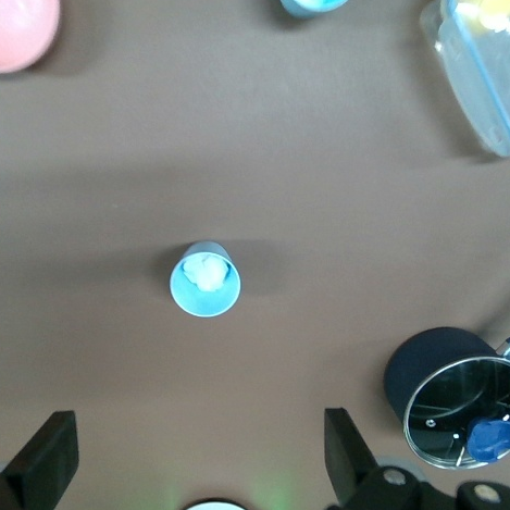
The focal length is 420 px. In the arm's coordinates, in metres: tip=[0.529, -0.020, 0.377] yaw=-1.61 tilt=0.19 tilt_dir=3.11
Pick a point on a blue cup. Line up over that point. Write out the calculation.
Blue cup: pixel (199, 302)
Where the gripper would land: (217, 217)
Error right in the image ≈ -0.023 m
Error up in the image ≈ -0.095 m
Image right, in the arm's axes = (cos(yaw), sin(yaw)) = (cos(-1.61), sin(-1.61)) = (-0.039, -0.999)
Image up, in the arm's axes = (-sin(yaw), cos(yaw)) = (0.999, -0.039)
Move = error right × image right + error up × image up = -0.023 × (-0.039, -0.999) + (-0.095) × (0.999, -0.039) = (-0.094, 0.027) m
Goal = tip + move = (0.529, -0.020) + (-0.094, 0.027) = (0.435, 0.007) m
Distance to move = √((-0.094)² + 0.027²) = 0.098 m
Lined up before moving (within 0.02 m)? 0.098 ≥ 0.02, so no
